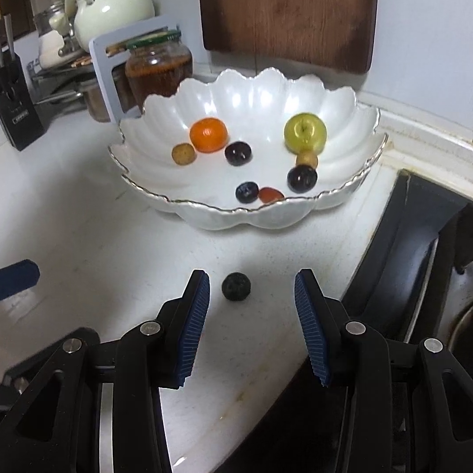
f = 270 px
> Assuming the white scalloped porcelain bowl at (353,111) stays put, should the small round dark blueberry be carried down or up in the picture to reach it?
up
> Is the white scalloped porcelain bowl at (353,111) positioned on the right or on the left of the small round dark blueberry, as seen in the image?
right
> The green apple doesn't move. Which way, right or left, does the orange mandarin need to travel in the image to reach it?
right
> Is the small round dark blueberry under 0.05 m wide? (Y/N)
Y
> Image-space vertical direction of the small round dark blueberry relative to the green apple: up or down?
down
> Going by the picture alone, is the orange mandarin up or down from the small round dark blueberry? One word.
up
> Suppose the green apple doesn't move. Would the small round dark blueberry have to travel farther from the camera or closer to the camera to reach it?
farther
